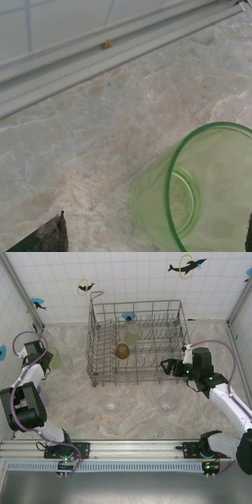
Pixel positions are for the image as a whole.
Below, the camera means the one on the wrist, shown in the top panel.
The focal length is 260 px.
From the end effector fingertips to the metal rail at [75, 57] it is 22.8 centimetres.
